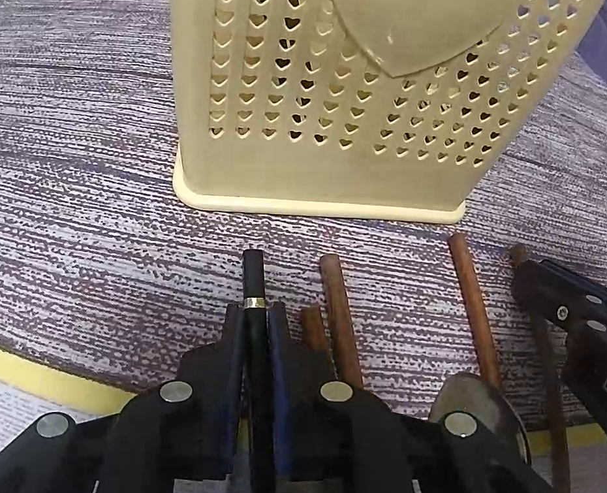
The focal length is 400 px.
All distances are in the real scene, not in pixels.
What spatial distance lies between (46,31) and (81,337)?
0.23 metres

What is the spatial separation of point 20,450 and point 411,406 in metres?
0.12

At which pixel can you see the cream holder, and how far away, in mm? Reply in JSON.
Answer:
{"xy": [386, 36], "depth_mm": 97}

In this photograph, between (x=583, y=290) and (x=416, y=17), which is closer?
(x=416, y=17)

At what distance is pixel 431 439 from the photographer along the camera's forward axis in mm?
69

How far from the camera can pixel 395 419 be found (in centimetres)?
7.2

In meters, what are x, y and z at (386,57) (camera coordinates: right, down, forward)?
(0.025, -0.053, 0.103)

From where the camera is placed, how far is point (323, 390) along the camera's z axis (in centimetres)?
8.0

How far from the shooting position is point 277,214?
0.16 meters

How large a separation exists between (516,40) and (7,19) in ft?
1.09

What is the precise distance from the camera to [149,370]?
0.12 metres

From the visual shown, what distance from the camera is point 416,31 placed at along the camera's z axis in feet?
0.31

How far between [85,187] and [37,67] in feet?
0.37

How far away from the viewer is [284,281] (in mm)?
143

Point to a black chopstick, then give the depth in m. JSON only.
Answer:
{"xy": [254, 278], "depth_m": 0.132}

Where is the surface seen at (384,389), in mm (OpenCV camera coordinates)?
(28, 48, 128)

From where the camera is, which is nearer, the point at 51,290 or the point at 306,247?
the point at 51,290

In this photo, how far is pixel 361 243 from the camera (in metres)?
0.16

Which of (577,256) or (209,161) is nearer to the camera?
(209,161)
